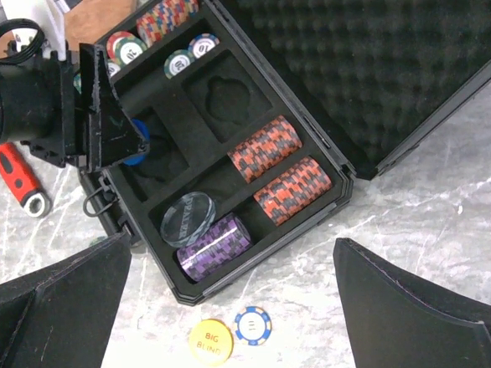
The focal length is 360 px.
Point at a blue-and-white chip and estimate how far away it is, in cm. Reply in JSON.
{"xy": [253, 321], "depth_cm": 39.2}
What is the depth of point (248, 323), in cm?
39.3
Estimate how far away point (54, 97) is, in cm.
27.4
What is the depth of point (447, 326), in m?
0.066
